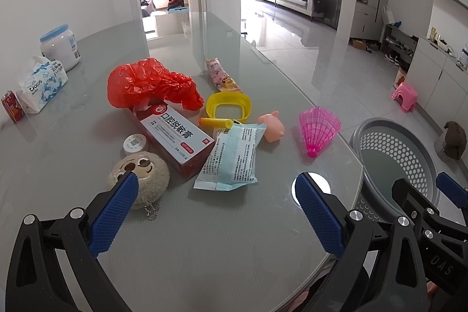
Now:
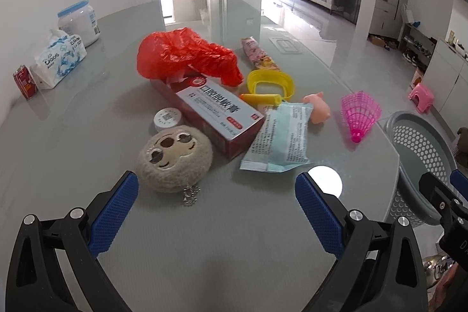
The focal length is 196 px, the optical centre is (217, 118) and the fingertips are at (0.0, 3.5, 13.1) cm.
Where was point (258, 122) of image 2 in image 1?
[208, 146]
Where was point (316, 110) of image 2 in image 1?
[269, 130]
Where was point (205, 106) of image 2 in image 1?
[163, 133]
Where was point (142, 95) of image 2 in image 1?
[116, 120]
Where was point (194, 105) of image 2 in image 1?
[154, 132]
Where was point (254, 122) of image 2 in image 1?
[204, 146]
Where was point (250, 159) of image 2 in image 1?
[202, 179]
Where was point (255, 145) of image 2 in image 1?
[206, 167]
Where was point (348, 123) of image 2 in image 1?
[305, 139]
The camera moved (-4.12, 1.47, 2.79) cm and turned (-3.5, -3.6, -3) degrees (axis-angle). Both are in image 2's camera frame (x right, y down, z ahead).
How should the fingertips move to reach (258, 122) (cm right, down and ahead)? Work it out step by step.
Same point in image 1: (208, 146)
Lens distortion: small
Corrected for the turn = (208, 146) rotated by (3.5, 3.6, 3) degrees = (219, 134)
Shift in x = 219 - 258 = -39 px
Pixels from centre = 219 - 217 = 2 px
Depth = (focal length · move right - pixels from centre · move ahead) / shift = (196 · (-4.12) - 2 · 2.79) / (-39) = (-807.52 - 5.58) / (-39) = -813.1 / (-39) = 20.8 cm
Right of the camera = (x - centre x) · depth / focal length = (258 - 217) · 20.8 / 196 = 4.4 cm
Down from the camera = (y - centre y) · depth / focal length = (122 - 118) · 20.8 / 196 = 0.4 cm
From the fingertips = (right, down, depth) - fingertips = (4.4, 0.4, 20.8) - (0.0, 3.5, 13.1) = (4.4, -3.1, 7.7) cm
Between the fingers? no
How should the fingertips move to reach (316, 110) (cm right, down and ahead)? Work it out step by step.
Same point in image 1: (269, 130)
Lens distortion: too large to triangulate
Depth ≈ 23.5 cm
Right of the camera ≈ 13.1 cm
Down from the camera ≈ -1.0 cm
From the fingertips = (right, down, depth) - fingertips = (13.1, -1.0, 23.5) - (0.0, 3.5, 13.1) = (13.1, -4.5, 10.4) cm
Between the fingers? no
